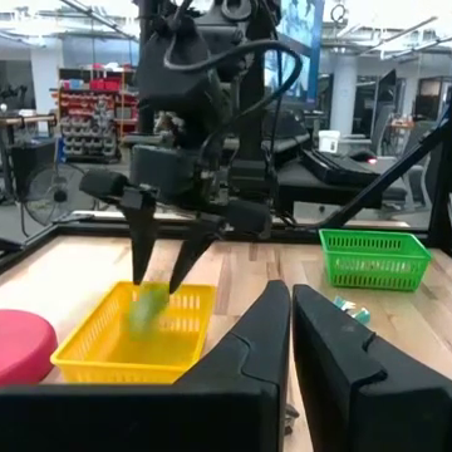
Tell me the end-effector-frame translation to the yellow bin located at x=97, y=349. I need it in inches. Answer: left by 6 inches, then down by 7 inches, then forward by 9 inches
